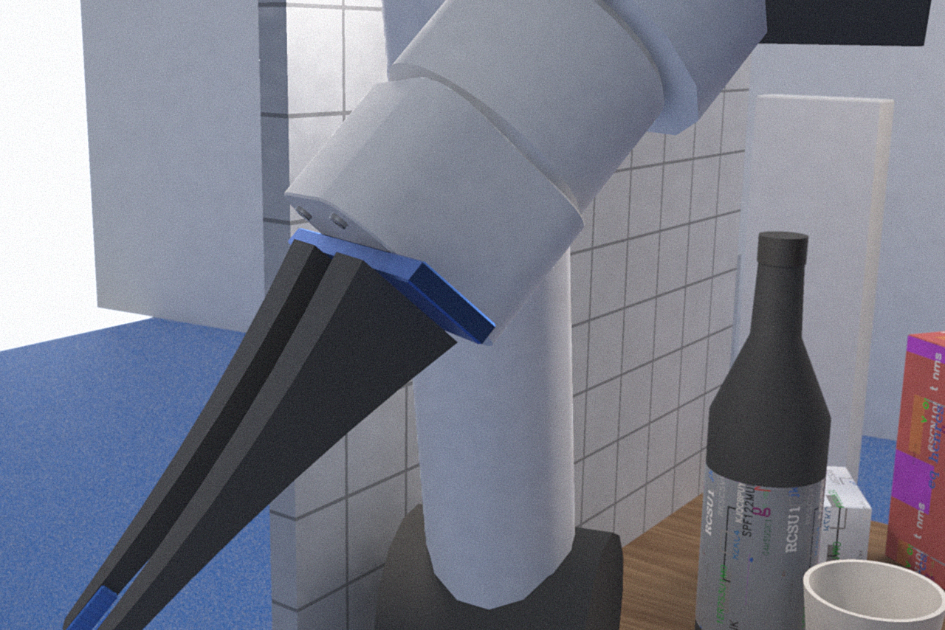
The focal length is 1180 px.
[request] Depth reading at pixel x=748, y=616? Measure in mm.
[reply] ~748 millimetres.
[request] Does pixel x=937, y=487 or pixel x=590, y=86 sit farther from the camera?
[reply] Pixel x=937, y=487.
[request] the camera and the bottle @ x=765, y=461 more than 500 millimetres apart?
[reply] Yes.
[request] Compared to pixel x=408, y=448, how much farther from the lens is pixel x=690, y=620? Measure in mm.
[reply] ~145 millimetres.
